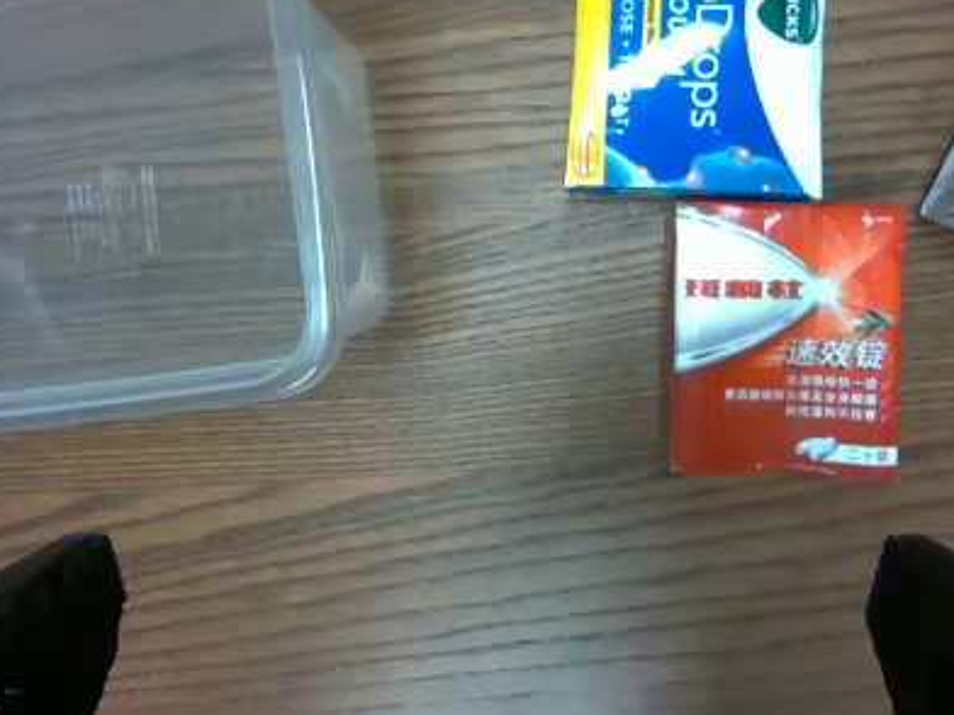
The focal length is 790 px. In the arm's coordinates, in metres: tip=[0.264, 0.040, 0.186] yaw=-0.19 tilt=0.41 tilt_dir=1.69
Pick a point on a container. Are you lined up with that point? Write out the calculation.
Container: at (45, 108)
Going straight down, the gripper lands at: (555, 361)
Error right in the image ≈ -0.208 m
Error up in the image ≈ 0.097 m
Image right, in the arm's axes = (cos(yaw), sin(yaw)) = (cos(-0.19), sin(-0.19)) = (0.982, -0.189)
Image up, in the arm's axes = (-sin(yaw), cos(yaw)) = (0.189, 0.982)
Move = error right * image right + error up * image up = -0.208 * (0.982, -0.189) + 0.097 * (0.189, 0.982) = (-0.186, 0.135) m
New position = tip + move = (0.264, 0.040) + (-0.186, 0.135) = (0.078, 0.175) m
Distance to move = sqrt((-0.186)^2 + 0.135^2) = 0.230 m
Lined up (within 0.02 m)? 0.230 >= 0.02, so no
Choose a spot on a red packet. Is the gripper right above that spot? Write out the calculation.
Red packet: at (787, 266)
Going straight down, the gripper lands at: (555, 361)
Error right in the image ≈ 0.073 m
Error up in the image ≈ 0.037 m
Image right, in the arm's axes = (cos(yaw), sin(yaw)) = (cos(-0.19), sin(-0.19)) = (0.982, -0.189)
Image up, in the arm's axes = (-sin(yaw), cos(yaw)) = (0.189, 0.982)
Move = error right * image right + error up * image up = 0.073 * (0.982, -0.189) + 0.037 * (0.189, 0.982) = (0.079, 0.023) m
New position = tip + move = (0.264, 0.040) + (0.079, 0.023) = (0.343, 0.063) m
Distance to move = sqrt(0.079^2 + 0.023^2) = 0.082 m
Lined up (within 0.02 m)? 0.082 >= 0.02, so no
